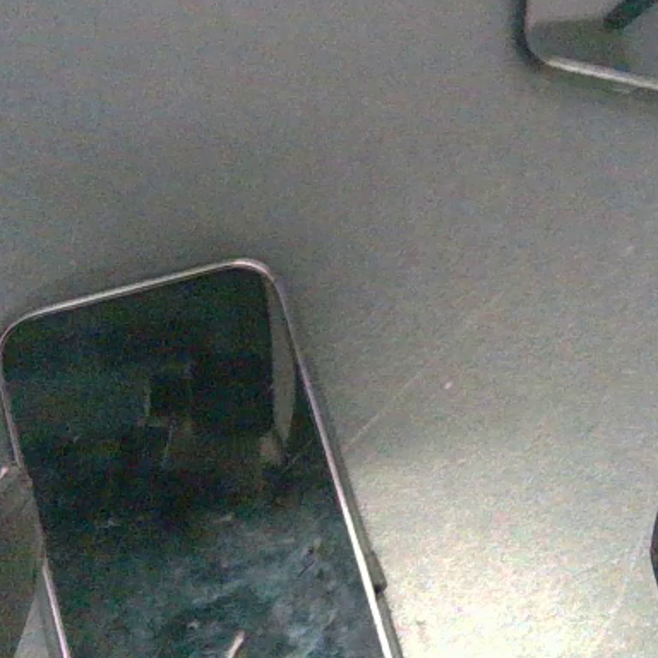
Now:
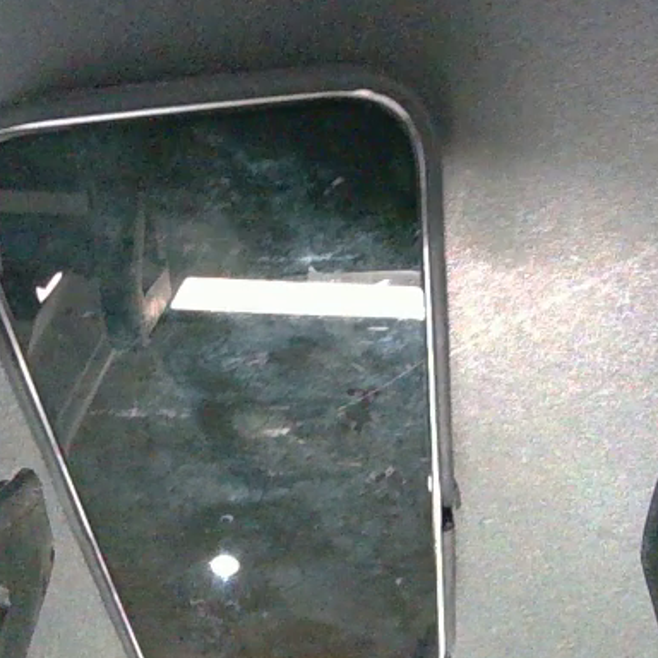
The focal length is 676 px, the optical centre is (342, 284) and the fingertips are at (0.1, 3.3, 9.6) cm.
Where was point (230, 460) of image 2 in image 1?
[190, 557]
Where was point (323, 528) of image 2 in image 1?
[275, 620]
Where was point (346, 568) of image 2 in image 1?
out of view
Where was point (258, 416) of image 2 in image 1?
[208, 506]
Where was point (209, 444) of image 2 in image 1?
[173, 543]
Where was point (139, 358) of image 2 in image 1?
[115, 471]
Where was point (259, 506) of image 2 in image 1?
[219, 604]
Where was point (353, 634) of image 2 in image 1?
out of view
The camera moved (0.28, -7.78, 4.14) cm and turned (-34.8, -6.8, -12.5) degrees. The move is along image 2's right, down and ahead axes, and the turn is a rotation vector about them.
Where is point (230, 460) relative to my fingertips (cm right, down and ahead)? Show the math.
Same point in image 1: (190, 557)
Lens distortion: small
Without the rotation = (190, 557) rotated by (34.8, 6.8, 12.5) degrees = (271, 103)
Shift in y = 103 - 460 = -357 px
Pixels from centre = 103 - 284 = -181 px
Depth = (focal length * move down - pixels from centre * move ahead) / shift = (676 * (-7.78) - (-181) * 4.14) / (-357) = (-5259.28 - (-749.34)) / (-357) = -4509.94 / (-357) = 12.6 cm
Right of the camera = (x - centre x) * depth / focal length = (230 - 342) * 12.6 / 676 = -2.1 cm
Down from the camera = (y - centre y) * depth / focal length = (460 - 284) * 12.6 / 676 = 3.3 cm
Offset = (right, down, depth) - fingertips = (-2.1, 3.3, 12.6) - (0.1, 3.3, 9.6) = (-2.2, 0.0, 3.0) cm
Between the fingers? no
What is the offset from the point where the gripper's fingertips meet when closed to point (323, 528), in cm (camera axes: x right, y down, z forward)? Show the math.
Same point in image 1: (275, 620)
Lens distortion: small
Without the rotation = (275, 620) rotated by (34.8, 6.8, 12.5) degrees = (339, 175)
Shift in y = 175 - 528 = -353 px
Pixels from centre = 175 - 284 = -109 px
Depth = (focal length * move down - pixels from centre * move ahead) / shift = (676 * (-7.78) - (-109) * 4.14) / (-353) = (-5259.28 - (-451.26)) / (-353) = -4808.02 / (-353) = 13.6 cm
Right of the camera = (x - centre x) * depth / focal length = (323 - 342) * 13.6 / 676 = -0.4 cm
Down from the camera = (y - centre y) * depth / focal length = (528 - 284) * 13.6 / 676 = 4.9 cm
Offset = (right, down, depth) - fingertips = (-0.4, 4.9, 13.6) - (0.1, 3.3, 9.6) = (-0.5, 1.6, 4.0) cm
Between the fingers? no
